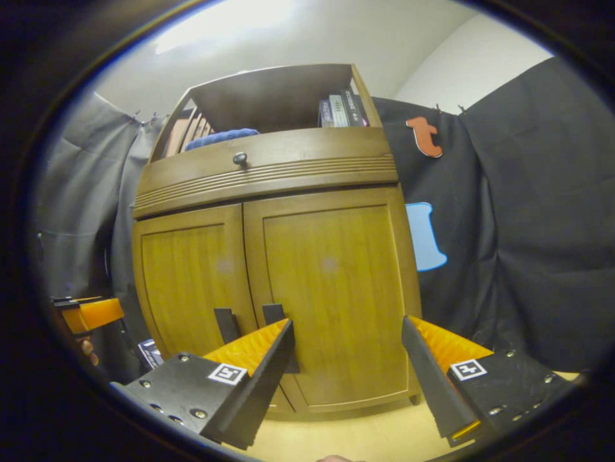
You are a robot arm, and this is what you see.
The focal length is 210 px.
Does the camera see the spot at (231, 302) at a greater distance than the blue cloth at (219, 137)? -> No.
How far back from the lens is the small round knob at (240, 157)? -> Approximately 350 mm.
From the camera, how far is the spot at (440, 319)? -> Approximately 660 mm.
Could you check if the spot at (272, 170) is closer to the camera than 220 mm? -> No.
